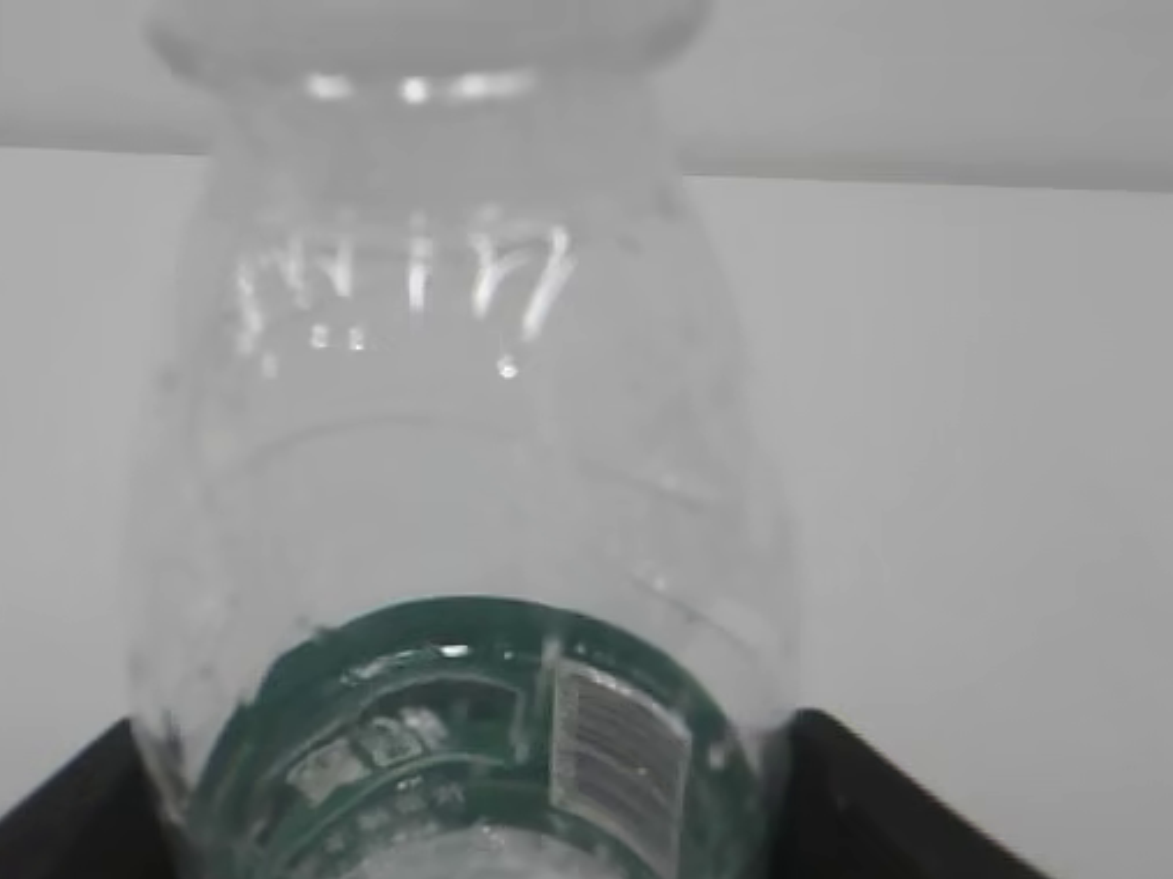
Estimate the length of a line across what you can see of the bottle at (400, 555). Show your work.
Physical size ~ 15.5 cm
Edges: (133, 555), (790, 555)
Apparent size = 790 - 133 = 657 px
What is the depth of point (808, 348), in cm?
33.1
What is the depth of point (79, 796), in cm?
9.7
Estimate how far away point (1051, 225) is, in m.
0.383
